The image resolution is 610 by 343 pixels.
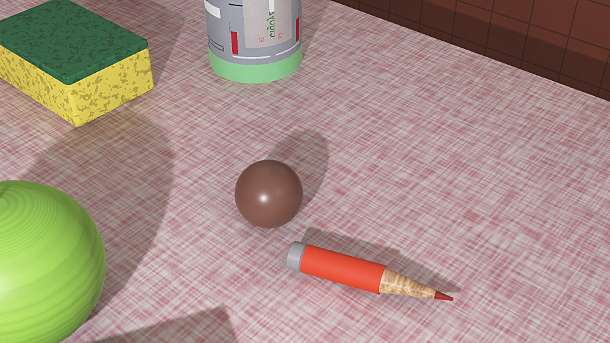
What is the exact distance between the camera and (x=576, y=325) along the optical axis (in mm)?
358

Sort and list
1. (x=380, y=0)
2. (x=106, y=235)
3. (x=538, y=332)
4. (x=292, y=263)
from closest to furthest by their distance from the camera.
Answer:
1. (x=538, y=332)
2. (x=292, y=263)
3. (x=106, y=235)
4. (x=380, y=0)

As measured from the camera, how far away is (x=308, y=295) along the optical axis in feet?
1.225

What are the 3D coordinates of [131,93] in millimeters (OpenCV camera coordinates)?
(-118, -53, 505)

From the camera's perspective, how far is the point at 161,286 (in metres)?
0.379

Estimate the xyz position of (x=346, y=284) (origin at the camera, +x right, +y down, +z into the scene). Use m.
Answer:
(0.021, 0.057, 0.373)

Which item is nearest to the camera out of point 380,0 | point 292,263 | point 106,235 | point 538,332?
point 538,332

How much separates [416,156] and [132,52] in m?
0.198

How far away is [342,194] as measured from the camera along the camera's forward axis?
0.433 metres

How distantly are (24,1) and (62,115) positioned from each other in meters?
0.190

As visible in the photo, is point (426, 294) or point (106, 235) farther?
point (106, 235)

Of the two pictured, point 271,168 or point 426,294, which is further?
point 271,168

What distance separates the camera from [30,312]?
0.307 metres

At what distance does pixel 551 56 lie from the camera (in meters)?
0.692

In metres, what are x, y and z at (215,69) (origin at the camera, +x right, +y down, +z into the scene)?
(-0.065, -0.074, 0.536)

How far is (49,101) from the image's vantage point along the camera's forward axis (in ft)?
1.617

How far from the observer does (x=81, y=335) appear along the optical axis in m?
0.355

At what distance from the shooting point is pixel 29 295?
305 millimetres

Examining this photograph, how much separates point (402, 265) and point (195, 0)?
1.112 feet

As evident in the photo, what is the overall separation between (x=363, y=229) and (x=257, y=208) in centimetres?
6.2

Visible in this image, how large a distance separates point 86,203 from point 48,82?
0.099 metres

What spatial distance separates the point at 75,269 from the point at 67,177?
5.58 inches

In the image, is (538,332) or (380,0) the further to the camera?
(380,0)
